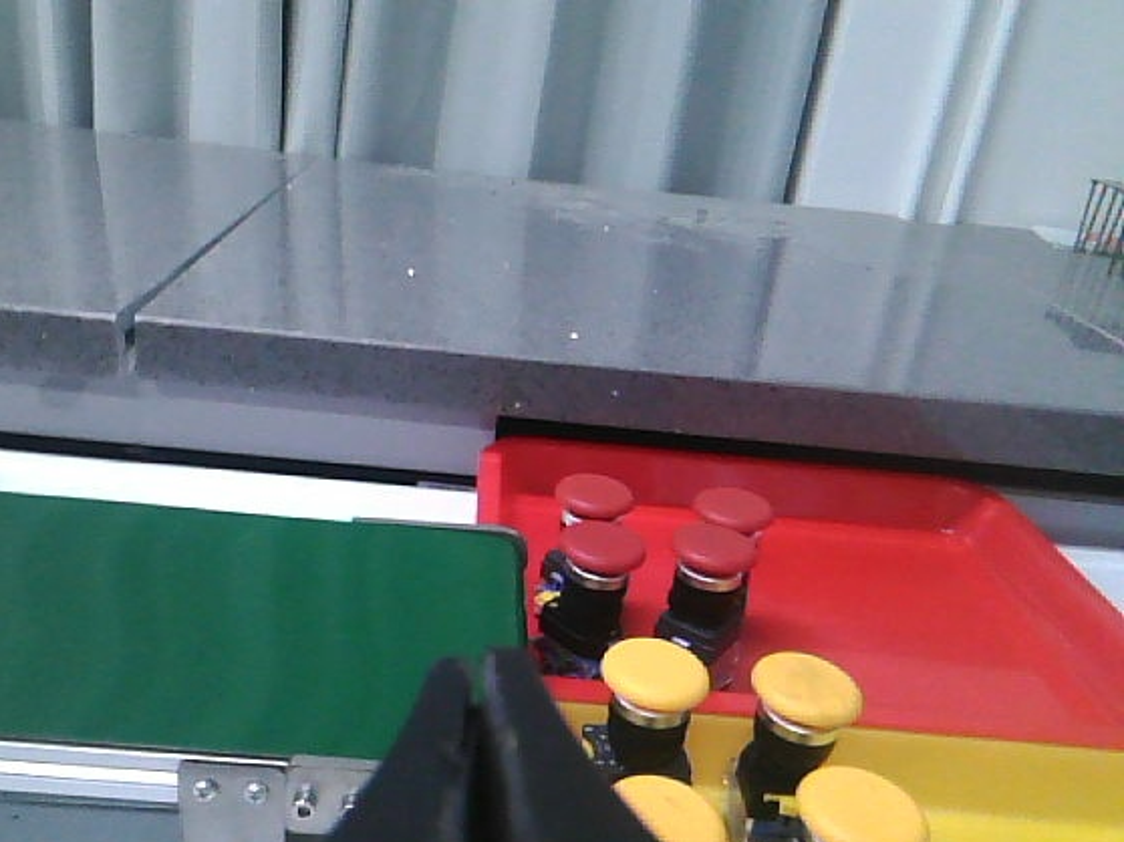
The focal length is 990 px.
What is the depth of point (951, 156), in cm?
113.7
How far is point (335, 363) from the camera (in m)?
0.588
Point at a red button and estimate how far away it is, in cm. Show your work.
Position in the image: (603, 548)
Opposite edges: (563, 549), (643, 549)
Apparent size = 643 − 563 = 80 px
Actual size ≈ 3.5 cm
Distance from the camera = focal length × actual size ÷ apparent size = 990 × 3.5 ÷ 80 = 43.3 cm
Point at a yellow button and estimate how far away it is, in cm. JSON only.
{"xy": [677, 816], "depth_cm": 29.3}
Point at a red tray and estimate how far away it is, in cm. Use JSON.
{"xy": [911, 579], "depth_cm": 57.2}
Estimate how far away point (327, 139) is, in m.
1.155
